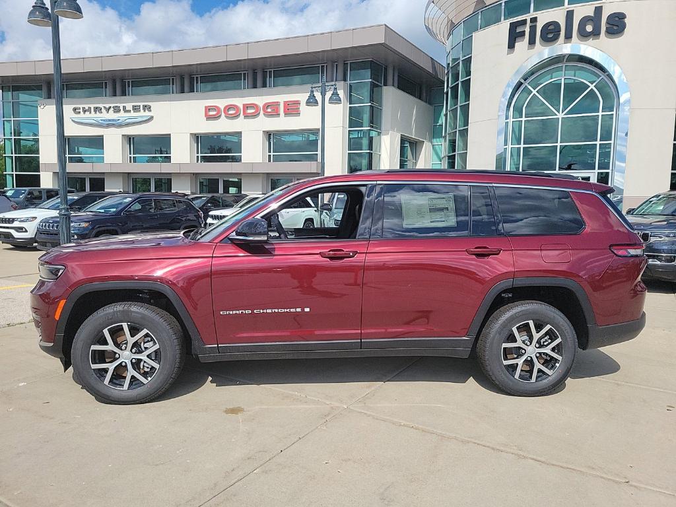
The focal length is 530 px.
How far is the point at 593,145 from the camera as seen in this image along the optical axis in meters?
20.8

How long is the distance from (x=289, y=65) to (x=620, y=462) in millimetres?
30229

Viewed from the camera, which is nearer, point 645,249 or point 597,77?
point 645,249

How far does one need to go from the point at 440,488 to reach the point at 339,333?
1434 millimetres

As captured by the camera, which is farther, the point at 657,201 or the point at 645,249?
the point at 657,201

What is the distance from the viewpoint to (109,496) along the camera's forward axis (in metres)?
2.85

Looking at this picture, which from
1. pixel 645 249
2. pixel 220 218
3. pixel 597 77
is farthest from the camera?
pixel 597 77

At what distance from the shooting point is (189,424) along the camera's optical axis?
3.71 meters

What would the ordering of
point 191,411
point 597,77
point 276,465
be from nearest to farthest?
point 276,465
point 191,411
point 597,77

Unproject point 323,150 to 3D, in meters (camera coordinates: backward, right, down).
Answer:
(-22.05, -0.62, -4.30)

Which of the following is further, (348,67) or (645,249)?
(348,67)

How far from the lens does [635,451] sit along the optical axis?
3396 mm

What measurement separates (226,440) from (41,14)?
8.23m

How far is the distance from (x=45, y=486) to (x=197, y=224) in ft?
37.2

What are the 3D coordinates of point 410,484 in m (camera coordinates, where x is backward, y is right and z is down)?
(-2.98, 0.41, 1.30)

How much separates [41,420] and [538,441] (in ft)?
11.3

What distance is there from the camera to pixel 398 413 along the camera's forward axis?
12.8 ft

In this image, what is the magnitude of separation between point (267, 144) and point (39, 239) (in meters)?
20.4

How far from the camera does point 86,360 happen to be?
392 cm

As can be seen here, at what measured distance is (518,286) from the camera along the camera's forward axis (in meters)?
4.12

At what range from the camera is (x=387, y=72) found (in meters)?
30.3

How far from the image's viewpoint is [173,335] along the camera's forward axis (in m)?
3.94

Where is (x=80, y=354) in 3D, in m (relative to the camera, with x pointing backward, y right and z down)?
(-3.91, -1.90, 0.74)
